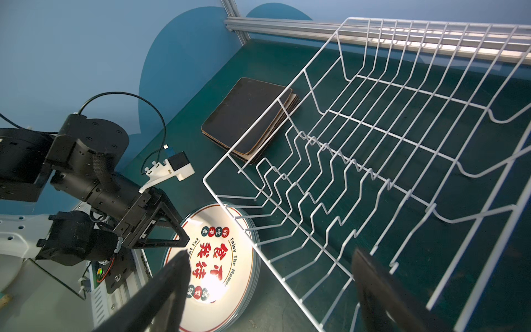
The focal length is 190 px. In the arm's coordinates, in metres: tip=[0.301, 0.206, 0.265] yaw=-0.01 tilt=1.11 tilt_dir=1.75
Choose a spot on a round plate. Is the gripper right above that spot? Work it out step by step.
Round plate: pixel (224, 258)
Spot straight below the gripper: (322, 285)
Offset right in the picture ≈ -0.177 m
Offset up in the picture ≈ 0.040 m
Picture right, in the arm's axes = (cos(yaw), sin(yaw)) = (cos(-0.01), sin(-0.01)) = (1.000, -0.010)
Picture up, in the arm's axes = (-sin(yaw), cos(yaw)) = (0.010, 1.000)
Move = offset right · picture right + offset up · picture up = -0.177 · (1.000, -0.010) + 0.040 · (0.010, 1.000) = (-0.177, 0.042) m
New position = tip + move = (0.301, 0.206) + (-0.177, 0.042) = (0.124, 0.248) m
Distance to move = √((-0.177)² + 0.042²) = 0.182 m
Lined up (within 0.02 m)? 0.182 ≥ 0.02, so no
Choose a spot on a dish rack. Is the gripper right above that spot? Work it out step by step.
Dish rack: pixel (393, 168)
Spot straight below the gripper: (322, 285)
Offset right in the picture ≈ 0.144 m
Offset up in the picture ≈ 0.154 m
Picture right, in the arm's axes = (cos(yaw), sin(yaw)) = (cos(-0.01), sin(-0.01)) = (1.000, -0.010)
Picture up, in the arm's axes = (-sin(yaw), cos(yaw)) = (0.010, 1.000)
Move = offset right · picture right + offset up · picture up = 0.144 · (1.000, -0.010) + 0.154 · (0.010, 1.000) = (0.146, 0.153) m
New position = tip + move = (0.301, 0.206) + (0.146, 0.153) = (0.447, 0.359) m
Distance to move = √(0.146² + 0.153²) = 0.211 m
Lined up (within 0.02 m)? 0.211 ≥ 0.02, so no
